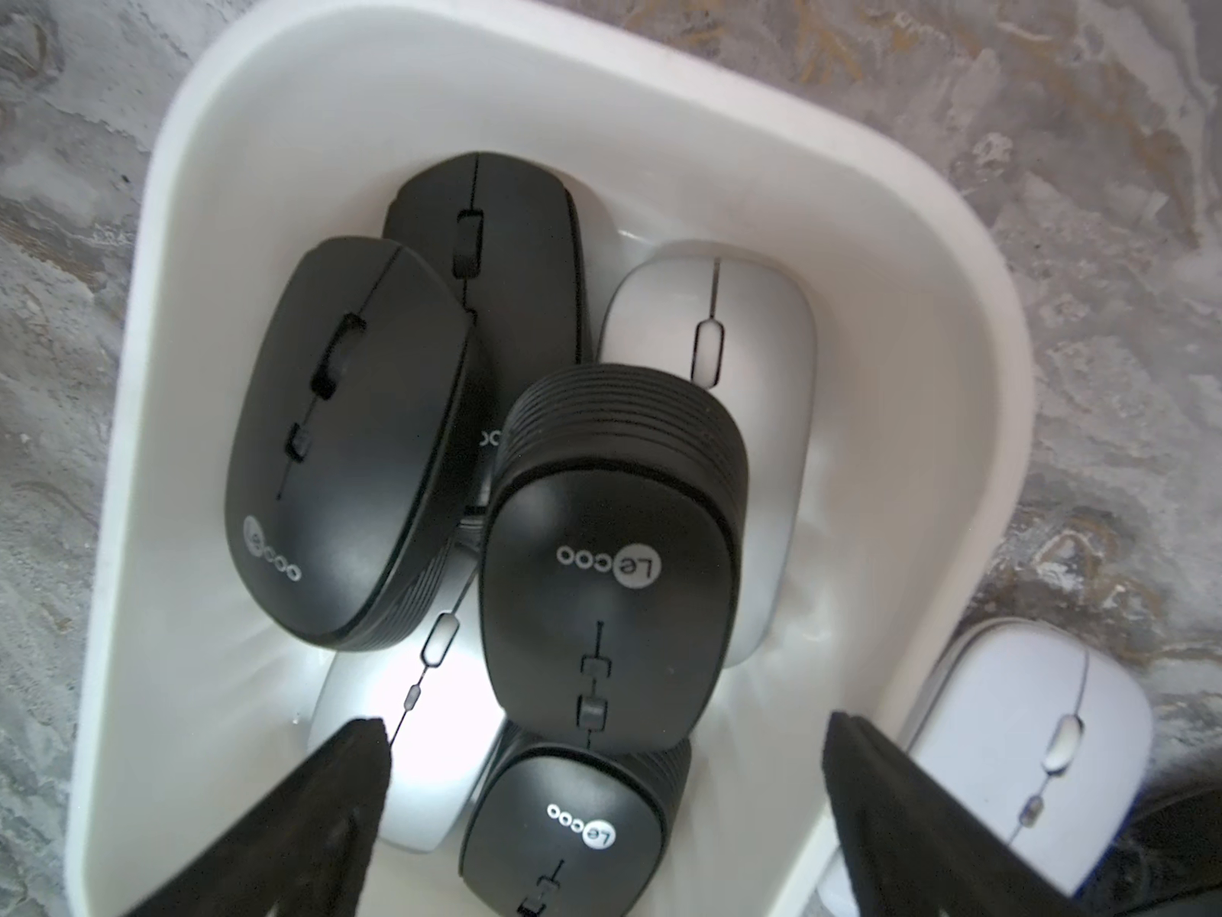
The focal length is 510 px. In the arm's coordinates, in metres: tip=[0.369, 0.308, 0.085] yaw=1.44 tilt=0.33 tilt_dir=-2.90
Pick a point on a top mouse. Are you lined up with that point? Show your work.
Top mouse: pixel (609, 555)
Spot straight below the gripper: (625, 680)
Gap right in the picture ≈ -0.002 m
Gap up in the picture ≈ 0.031 m
Picture right, in the arm's axes = (cos(yaw), sin(yaw)) = (cos(1.44), sin(1.44)) = (0.130, 0.991)
Picture up, in the arm's axes = (-sin(yaw), cos(yaw)) = (-0.991, 0.130)
Move = gap right × picture right + gap up × picture up = -0.002 × (0.130, 0.991) + 0.031 × (-0.991, 0.130) = (-0.031, 0.002) m
New position = tip + move = (0.369, 0.308) + (-0.031, 0.002) = (0.338, 0.310) m
Length of the move = √((-0.031)² + 0.002²) = 0.031 m
Lined up (within 0.02 m)? 0.031 ≥ 0.02, so no
